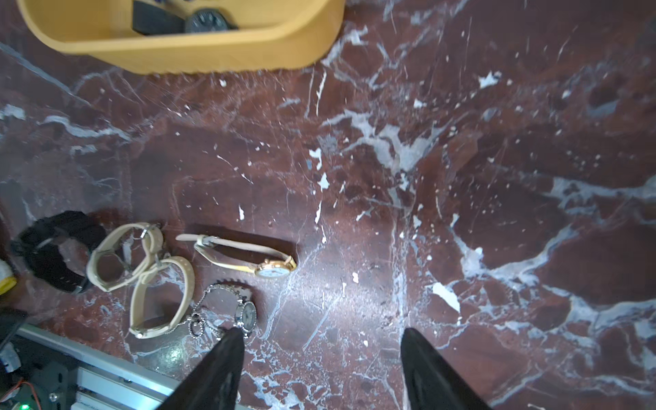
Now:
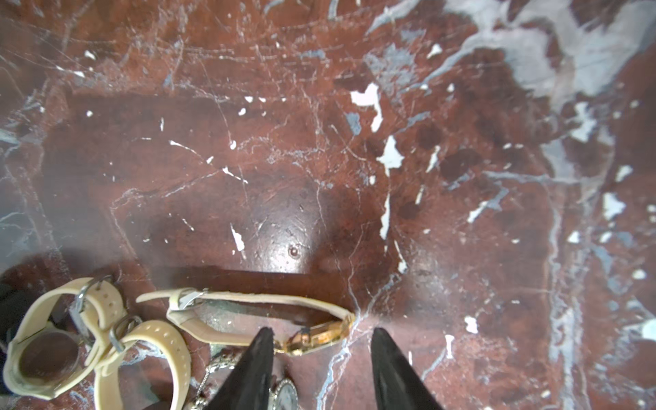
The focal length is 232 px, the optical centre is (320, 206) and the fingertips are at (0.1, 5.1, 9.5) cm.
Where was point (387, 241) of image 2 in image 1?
[318, 225]
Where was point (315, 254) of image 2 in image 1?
[281, 227]
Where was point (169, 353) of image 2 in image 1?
[186, 275]
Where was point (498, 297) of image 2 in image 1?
[369, 262]
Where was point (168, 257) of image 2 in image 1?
[199, 218]
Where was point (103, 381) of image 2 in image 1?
[140, 287]
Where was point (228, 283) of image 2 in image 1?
[230, 236]
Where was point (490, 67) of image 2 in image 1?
[367, 152]
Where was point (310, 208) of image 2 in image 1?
[282, 201]
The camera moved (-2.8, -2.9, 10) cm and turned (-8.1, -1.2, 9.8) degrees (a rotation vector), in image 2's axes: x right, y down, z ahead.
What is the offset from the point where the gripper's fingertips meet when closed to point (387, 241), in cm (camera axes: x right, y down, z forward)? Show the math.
In image 1: (318, 225)
Lens distortion: small
Without the rotation = (318, 225) rotated by (8.1, 1.2, -9.8) degrees = (323, 192)
Disparity in x = 323 - 387 = -64 px
Pixels from centre = 323 - 320 = 3 px
Depth = (focal length * move right - pixels from centre * move ahead) / disparity = (232 * (-2.8) - 3 * 10) / (-64) = (-649.6 - 30) / (-64) = -679.6 / (-64) = 10.6 cm
Right of the camera = (x - centre x) * depth / focal length = (387 - 320) * 10.6 / 232 = 3.1 cm
Down from the camera = (y - centre y) * depth / focal length = (241 - 206) * 10.6 / 232 = 1.6 cm
From the fingertips = (right, down, depth) - fingertips = (3.1, 1.6, 10.6) - (0.1, 5.1, 9.5) = (3.0, -3.5, 1.1) cm
Between the fingers? no
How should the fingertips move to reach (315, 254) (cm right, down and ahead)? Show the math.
In image 1: (281, 227)
Lens distortion: small
Without the rotation = (281, 227) rotated by (8.1, 1.2, -9.8) degrees = (287, 200)
Disparity in y = 200 - 254 = -54 px
Pixels from centre = 200 - 206 = -6 px
Depth = (focal length * move down - pixels from centre * move ahead) / disparity = (232 * (-2.9) - (-6) * 10) / (-54) = (-672.8 - (-60)) / (-54) = -612.8 / (-54) = 11.3 cm
Right of the camera ≈ -0.3 cm
Down from the camera ≈ 2.2 cm
From the fingertips = (right, down, depth) - fingertips = (-0.3, 2.2, 11.3) - (0.1, 5.1, 9.5) = (-0.4, -2.9, 1.8) cm
Between the fingers? no
